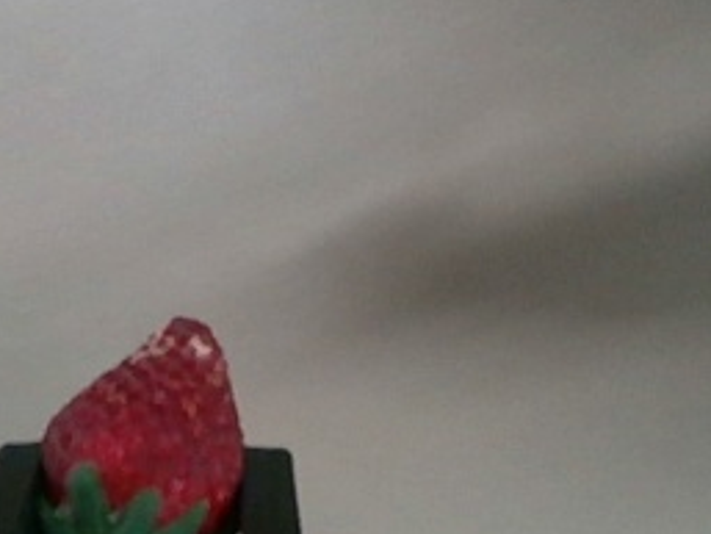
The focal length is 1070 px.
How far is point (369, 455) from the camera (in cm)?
25.5
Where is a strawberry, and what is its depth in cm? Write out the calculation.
Position in the image: (142, 455)
Opposite edges: (42, 456), (242, 456)
Size in the image = 242 - 42 = 200 px
Actual size ≈ 2.7 cm
Distance = focal length · actual size / size in the image = 1070 · 2.7 / 200 = 14.4 cm
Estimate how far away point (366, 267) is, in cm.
24.4
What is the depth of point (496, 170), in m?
0.231
